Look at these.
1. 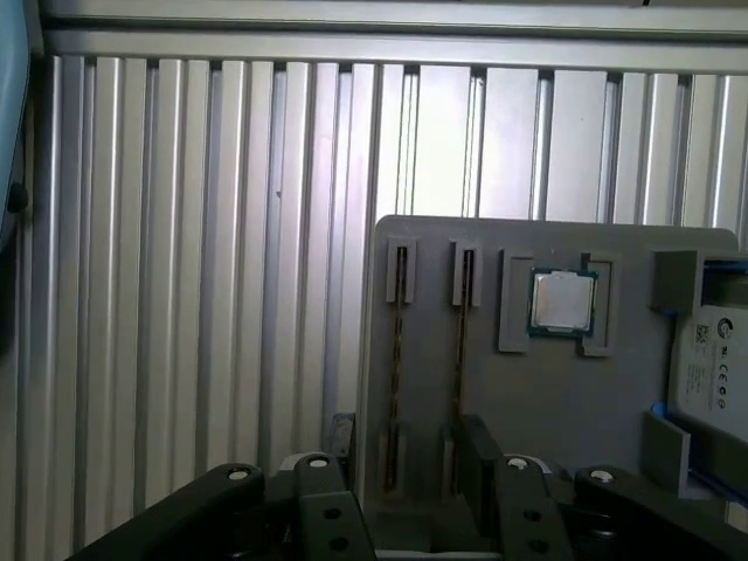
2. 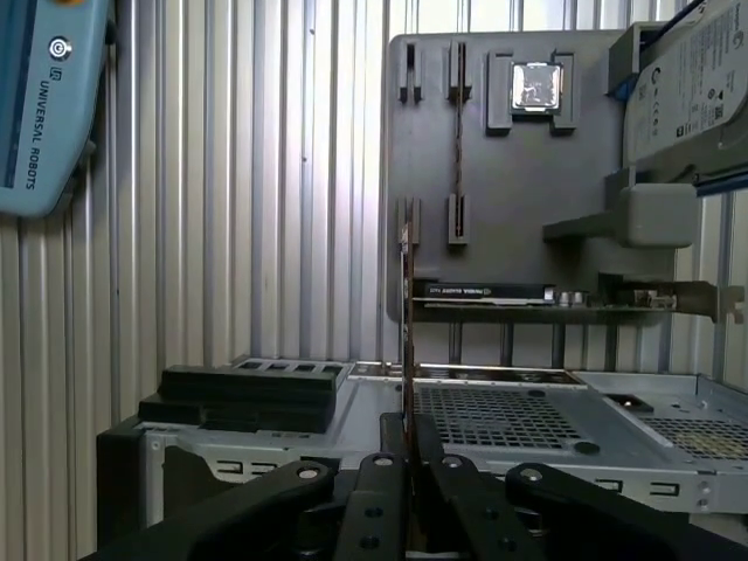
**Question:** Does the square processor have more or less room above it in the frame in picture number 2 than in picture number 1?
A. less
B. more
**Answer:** A

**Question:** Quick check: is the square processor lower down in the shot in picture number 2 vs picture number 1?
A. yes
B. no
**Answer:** B

